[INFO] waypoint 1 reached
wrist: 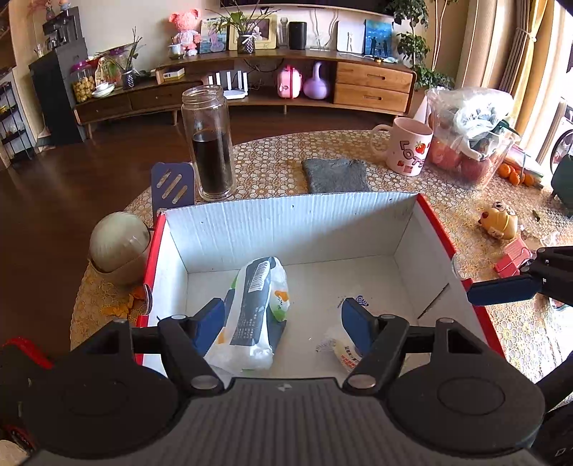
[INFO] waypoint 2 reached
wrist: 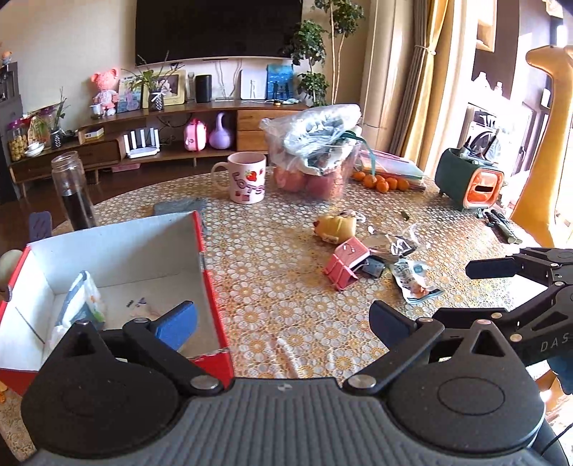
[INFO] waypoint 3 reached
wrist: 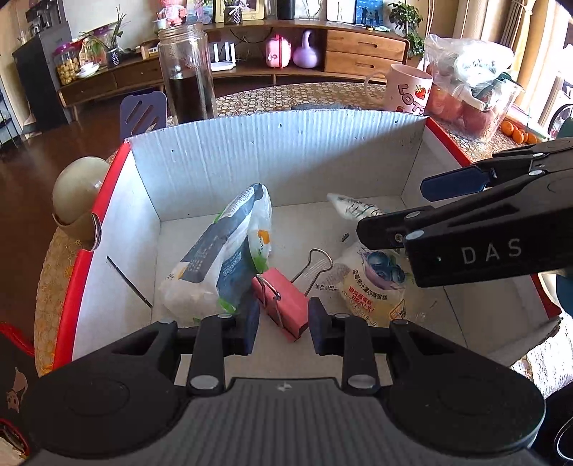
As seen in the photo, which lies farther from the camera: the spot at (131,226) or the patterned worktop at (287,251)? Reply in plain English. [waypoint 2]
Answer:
the patterned worktop at (287,251)
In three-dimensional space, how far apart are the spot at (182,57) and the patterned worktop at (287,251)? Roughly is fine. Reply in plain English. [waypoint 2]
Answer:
About 1767 mm.
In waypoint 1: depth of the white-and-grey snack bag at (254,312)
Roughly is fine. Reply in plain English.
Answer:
212 mm, roughly.
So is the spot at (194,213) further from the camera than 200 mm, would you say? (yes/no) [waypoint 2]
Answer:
Yes
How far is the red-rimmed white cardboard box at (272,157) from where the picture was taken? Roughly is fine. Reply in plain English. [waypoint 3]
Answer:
Somewhere near 225 mm.
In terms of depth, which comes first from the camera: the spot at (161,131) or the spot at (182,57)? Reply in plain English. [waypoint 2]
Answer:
The spot at (182,57) is nearer the lens.
